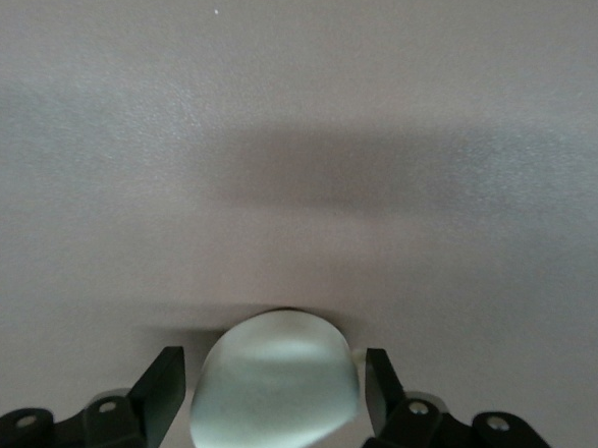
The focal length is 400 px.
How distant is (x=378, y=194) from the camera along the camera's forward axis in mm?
145

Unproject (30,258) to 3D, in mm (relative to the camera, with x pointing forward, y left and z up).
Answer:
(146, 101, -13)

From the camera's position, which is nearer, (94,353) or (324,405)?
(324,405)

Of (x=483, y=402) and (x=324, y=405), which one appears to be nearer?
(x=324, y=405)

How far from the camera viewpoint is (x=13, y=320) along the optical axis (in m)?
0.151

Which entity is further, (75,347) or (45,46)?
(75,347)

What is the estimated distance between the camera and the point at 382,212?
14.6 cm

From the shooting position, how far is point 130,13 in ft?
0.432

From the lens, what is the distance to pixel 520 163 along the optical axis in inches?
5.66

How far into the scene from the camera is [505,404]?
6.39 inches

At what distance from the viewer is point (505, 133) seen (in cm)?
14.2

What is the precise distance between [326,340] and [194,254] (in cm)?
5.8

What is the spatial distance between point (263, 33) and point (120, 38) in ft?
0.158

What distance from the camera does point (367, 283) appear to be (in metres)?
0.151

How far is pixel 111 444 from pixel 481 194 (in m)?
0.139

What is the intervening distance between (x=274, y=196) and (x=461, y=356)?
0.099m

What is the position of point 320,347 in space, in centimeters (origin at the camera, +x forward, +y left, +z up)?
(13.6, -0.7, -4.3)

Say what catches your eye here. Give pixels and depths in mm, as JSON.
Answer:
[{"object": "bun", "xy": [276, 391], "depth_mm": 131}]
